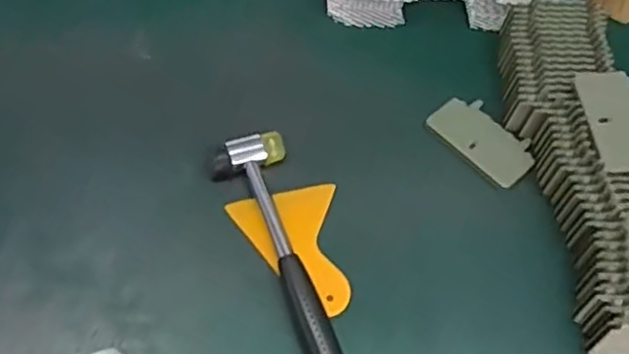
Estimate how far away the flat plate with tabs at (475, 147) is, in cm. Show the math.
Opposite edges: (442, 105), (524, 175)
Physical size ≈ 9.1 cm
Apparent size = √((524 − 442)² + (175 − 105)²) = 108 px
Focal length ≈ 680 px
Distance = focal length × physical size / apparent size = 680 × 9.1 / 108 = 57.3 cm
